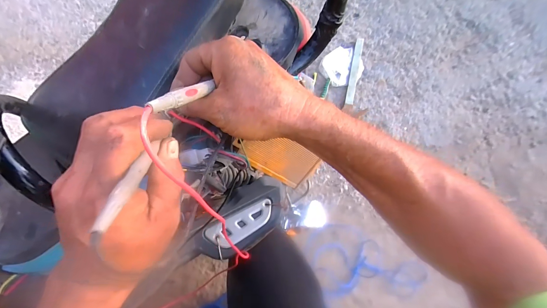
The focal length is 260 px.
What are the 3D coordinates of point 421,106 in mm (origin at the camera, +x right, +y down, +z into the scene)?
(507, -162, 884)

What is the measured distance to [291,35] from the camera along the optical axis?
297 millimetres

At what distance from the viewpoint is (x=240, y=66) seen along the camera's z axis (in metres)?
0.198

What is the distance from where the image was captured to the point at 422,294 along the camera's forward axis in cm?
68.8

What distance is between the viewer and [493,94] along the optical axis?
35.77 inches

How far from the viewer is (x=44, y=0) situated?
3.799ft

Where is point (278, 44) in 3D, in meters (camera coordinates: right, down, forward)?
(0.006, -0.127, 0.299)

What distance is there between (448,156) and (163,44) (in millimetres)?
890

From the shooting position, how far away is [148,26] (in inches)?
10.62

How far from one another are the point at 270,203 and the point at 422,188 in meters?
0.311

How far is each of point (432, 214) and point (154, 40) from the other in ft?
1.015

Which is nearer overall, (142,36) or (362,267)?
(142,36)

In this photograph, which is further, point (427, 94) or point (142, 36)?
point (427, 94)

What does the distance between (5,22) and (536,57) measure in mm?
2151

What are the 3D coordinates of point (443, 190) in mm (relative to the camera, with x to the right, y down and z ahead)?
(139, 30, 212)

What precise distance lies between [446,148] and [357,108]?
0.311m

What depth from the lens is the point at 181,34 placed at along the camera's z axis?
0.853 feet

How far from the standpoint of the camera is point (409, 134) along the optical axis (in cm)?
85.6

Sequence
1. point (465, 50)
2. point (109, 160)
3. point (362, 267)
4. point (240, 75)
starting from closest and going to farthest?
point (109, 160), point (240, 75), point (362, 267), point (465, 50)

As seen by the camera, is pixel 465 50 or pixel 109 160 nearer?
pixel 109 160

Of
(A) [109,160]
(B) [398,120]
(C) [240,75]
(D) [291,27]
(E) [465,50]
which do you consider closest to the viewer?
(A) [109,160]

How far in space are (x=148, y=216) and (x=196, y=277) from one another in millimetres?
649

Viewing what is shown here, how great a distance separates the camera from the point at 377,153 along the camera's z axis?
207 mm
